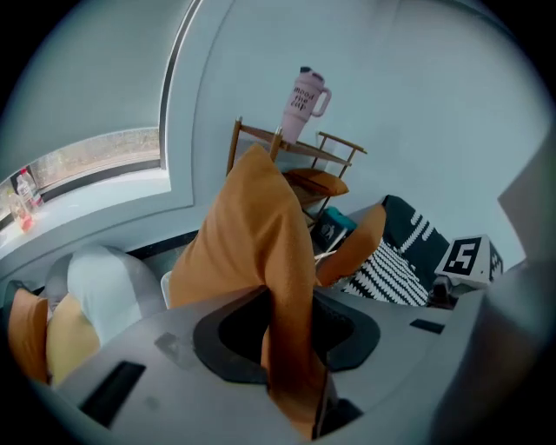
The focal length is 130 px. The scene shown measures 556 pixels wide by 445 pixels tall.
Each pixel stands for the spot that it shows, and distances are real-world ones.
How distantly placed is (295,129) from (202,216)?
2.033 ft

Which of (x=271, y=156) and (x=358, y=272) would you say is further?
(x=358, y=272)

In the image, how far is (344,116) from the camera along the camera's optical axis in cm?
78.0

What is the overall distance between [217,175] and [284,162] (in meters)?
0.446

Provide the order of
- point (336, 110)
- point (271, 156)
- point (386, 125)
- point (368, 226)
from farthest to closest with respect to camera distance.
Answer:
1. point (336, 110)
2. point (386, 125)
3. point (368, 226)
4. point (271, 156)

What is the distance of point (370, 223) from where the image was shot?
0.454 m

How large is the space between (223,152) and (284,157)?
41.0cm

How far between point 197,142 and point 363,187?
3.418ft

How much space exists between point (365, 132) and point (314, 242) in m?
0.934

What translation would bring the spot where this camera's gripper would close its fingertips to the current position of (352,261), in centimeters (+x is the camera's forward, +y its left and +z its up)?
(31.7, -24.9, -9.1)

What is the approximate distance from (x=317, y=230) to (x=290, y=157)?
600 mm

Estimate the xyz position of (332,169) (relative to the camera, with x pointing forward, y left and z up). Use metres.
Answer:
(0.985, -0.419, 0.418)

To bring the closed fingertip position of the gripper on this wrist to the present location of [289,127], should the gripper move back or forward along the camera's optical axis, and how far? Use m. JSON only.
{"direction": "forward", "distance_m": 0.260}

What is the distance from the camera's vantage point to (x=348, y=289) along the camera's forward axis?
1.344 ft

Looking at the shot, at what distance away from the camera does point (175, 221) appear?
1.811 feet

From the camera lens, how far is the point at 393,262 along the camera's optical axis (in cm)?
55.5

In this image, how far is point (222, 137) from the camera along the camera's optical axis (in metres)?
0.474

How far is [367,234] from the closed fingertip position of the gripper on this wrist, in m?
0.386

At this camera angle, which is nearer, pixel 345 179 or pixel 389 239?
pixel 389 239

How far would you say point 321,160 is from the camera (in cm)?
94.8

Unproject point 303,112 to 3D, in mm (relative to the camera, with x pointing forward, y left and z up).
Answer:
(337, -72, 340)

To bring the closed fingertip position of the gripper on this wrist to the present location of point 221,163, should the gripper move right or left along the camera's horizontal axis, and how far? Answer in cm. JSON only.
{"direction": "left", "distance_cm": 28.1}

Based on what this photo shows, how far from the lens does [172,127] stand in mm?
319

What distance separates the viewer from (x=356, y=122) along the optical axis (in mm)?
742

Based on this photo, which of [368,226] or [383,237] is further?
[383,237]

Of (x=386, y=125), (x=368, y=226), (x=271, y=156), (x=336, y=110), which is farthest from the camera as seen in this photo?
(x=336, y=110)

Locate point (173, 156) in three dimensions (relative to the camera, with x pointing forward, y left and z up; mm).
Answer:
(384, 406, 247)
